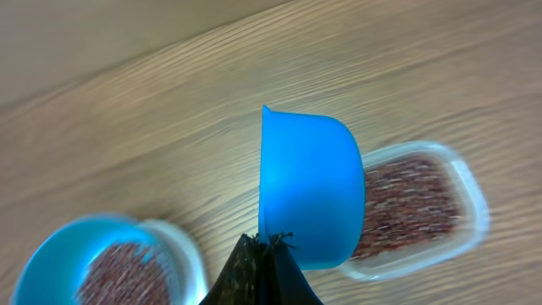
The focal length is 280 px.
The distance from the camera to pixel x=208, y=195 is 15 inches.
The distance from the camera to pixel x=24, y=219 is 16 inches.
The distance from the camera to pixel x=438, y=293 is 12 inches.
The distance from the camera to pixel x=130, y=54 is 17 inches.
The distance from the camera to pixel x=514, y=237 is 12 inches.
The distance from the camera to pixel x=478, y=224 is 10 inches.
The distance between the lens and pixel x=208, y=132 is 15 inches.
